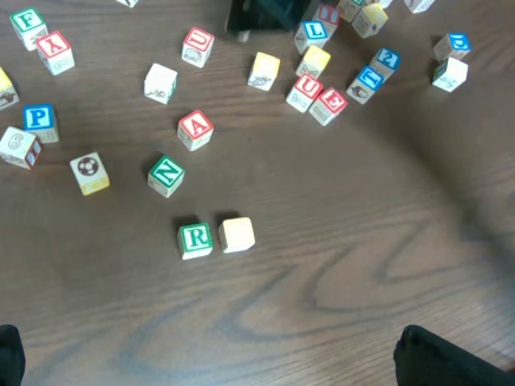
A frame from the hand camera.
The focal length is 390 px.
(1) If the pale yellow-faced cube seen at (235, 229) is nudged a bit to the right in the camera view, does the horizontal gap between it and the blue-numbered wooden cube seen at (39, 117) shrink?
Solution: no
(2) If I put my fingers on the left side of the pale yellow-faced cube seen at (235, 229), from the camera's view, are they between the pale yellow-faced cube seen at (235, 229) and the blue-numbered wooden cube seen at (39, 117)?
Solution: yes
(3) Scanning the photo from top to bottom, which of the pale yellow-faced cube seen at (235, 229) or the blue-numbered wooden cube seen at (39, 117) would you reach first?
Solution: the blue-numbered wooden cube
